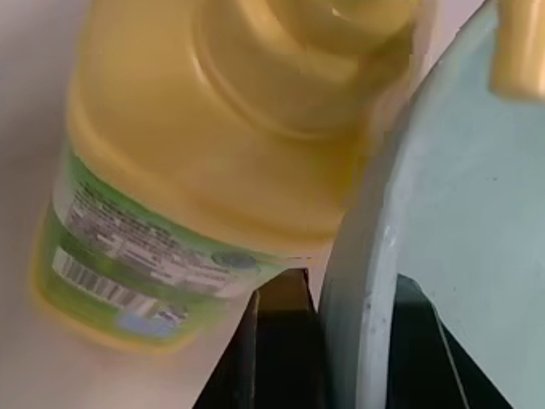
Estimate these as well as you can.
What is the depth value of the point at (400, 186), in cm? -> 6.7cm
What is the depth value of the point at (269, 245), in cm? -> 12.8cm
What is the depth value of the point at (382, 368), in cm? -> 6.4cm
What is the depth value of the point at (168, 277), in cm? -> 14.8cm
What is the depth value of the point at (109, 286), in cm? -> 16.0cm
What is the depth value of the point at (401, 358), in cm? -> 6.7cm
